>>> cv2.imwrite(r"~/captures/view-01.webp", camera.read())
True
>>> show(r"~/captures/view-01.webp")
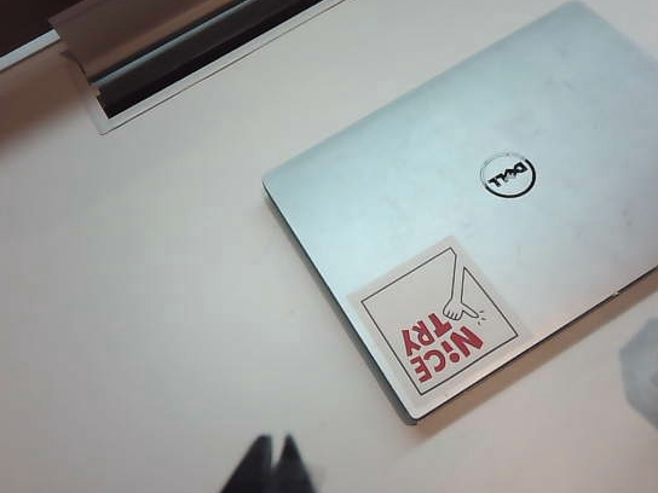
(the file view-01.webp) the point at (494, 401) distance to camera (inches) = 15
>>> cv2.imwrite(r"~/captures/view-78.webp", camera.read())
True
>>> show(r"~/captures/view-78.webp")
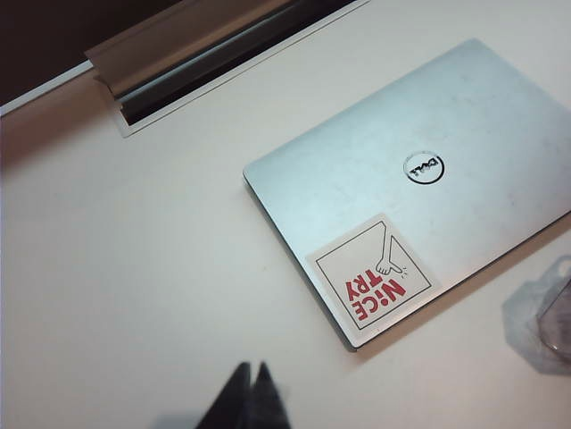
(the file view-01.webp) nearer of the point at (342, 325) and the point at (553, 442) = point at (553, 442)
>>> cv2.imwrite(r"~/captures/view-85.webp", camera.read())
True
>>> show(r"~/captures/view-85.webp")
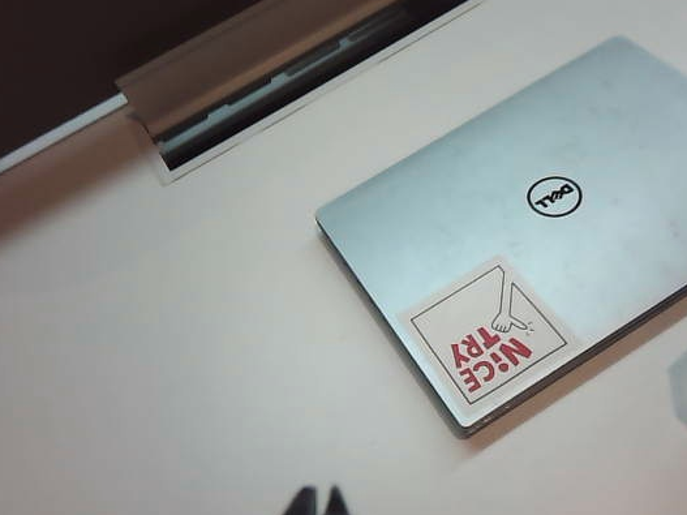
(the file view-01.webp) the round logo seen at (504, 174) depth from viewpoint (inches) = 17
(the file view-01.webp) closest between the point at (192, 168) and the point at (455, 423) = point at (455, 423)
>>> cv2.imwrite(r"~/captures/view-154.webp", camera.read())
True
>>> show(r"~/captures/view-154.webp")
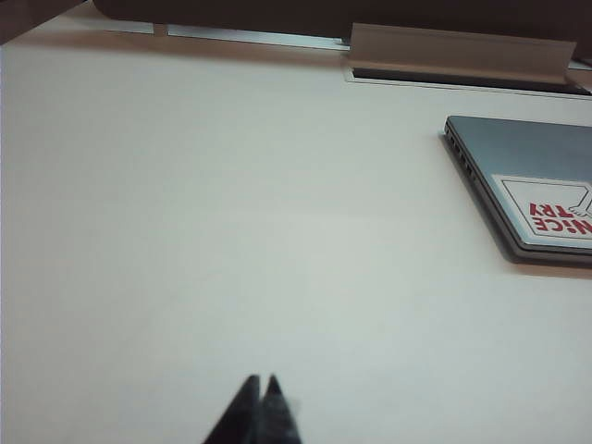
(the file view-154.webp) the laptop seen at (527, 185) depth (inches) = 15
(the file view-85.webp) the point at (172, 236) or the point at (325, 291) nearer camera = point at (325, 291)
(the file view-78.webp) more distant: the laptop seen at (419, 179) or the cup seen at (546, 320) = laptop
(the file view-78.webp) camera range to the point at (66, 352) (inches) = 16
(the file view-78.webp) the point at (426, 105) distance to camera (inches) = 18
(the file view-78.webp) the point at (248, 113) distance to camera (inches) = 20
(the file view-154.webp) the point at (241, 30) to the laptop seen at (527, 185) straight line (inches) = 21
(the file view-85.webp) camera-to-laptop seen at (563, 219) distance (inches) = 17
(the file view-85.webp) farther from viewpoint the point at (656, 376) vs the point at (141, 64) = point at (141, 64)
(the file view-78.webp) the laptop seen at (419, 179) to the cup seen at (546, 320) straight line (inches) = 7
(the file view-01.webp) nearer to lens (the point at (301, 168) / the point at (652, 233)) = point at (652, 233)
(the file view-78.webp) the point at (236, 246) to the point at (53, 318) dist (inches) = 8
